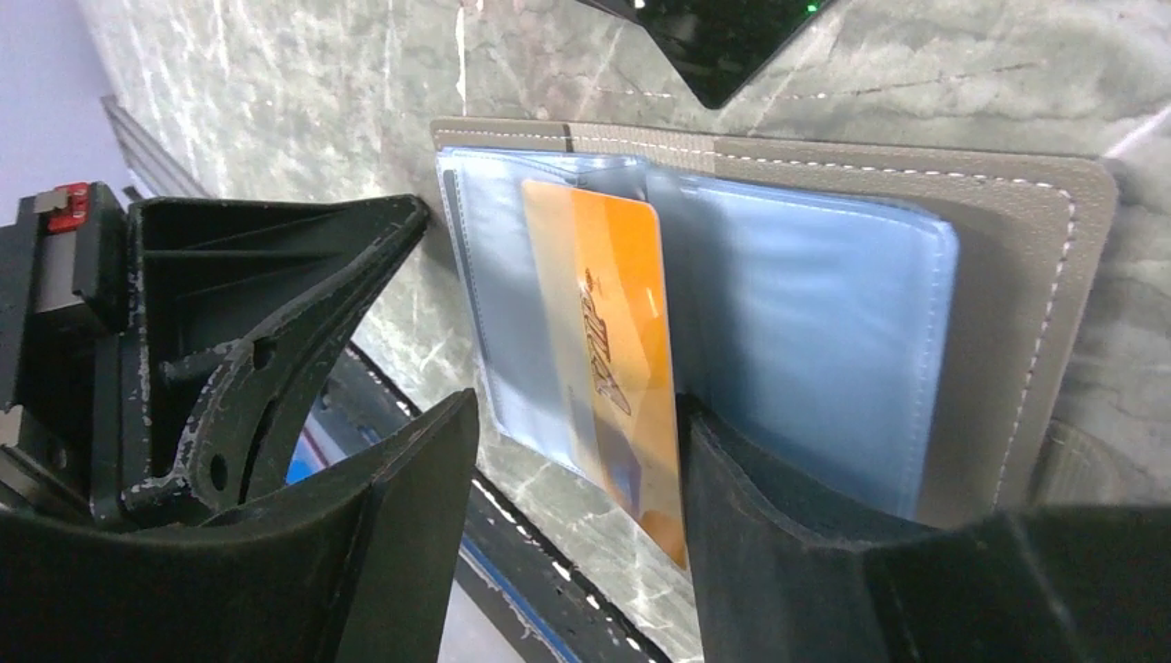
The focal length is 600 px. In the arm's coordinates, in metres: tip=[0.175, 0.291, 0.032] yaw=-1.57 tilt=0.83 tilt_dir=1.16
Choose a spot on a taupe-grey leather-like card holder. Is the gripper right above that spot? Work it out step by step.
Taupe-grey leather-like card holder: at (1026, 206)
Where the gripper would land: (589, 393)
Error right in the picture ≈ 0.072 m
Error up in the picture ≈ 0.065 m
Picture right, in the arm's axes = (cos(yaw), sin(yaw)) = (cos(-1.57), sin(-1.57)) = (0.001, -1.000)
Picture up, in the arm's axes = (-sin(yaw), cos(yaw)) = (1.000, 0.001)
Move = error right × picture right + error up × picture up = 0.072 × (0.001, -1.000) + 0.065 × (1.000, 0.001) = (0.065, -0.072) m
Goal = tip + move = (0.175, 0.291) + (0.065, -0.072) = (0.240, 0.219) m
Length of the move = √(0.065² + (-0.072)²) = 0.097 m
Lined up (within 0.02 m)? 0.097 ≥ 0.02, so no
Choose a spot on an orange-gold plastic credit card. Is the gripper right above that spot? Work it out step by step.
Orange-gold plastic credit card: at (591, 228)
Where the gripper would land: (589, 393)
Error right in the picture ≈ 0.000 m
Error up in the picture ≈ 0.045 m
Picture right, in the arm's axes = (cos(yaw), sin(yaw)) = (cos(-1.57), sin(-1.57)) = (0.001, -1.000)
Picture up, in the arm's axes = (-sin(yaw), cos(yaw)) = (1.000, 0.001)
Move = error right × picture right + error up × picture up = 0.000 × (0.001, -1.000) + 0.045 × (1.000, 0.001) = (0.045, 0.000) m
Goal = tip + move = (0.175, 0.291) + (0.045, 0.000) = (0.220, 0.291) m
Length of the move = √(0.045² + 0.000²) = 0.045 m
Lined up (within 0.02 m)? 0.045 ≥ 0.02, so no
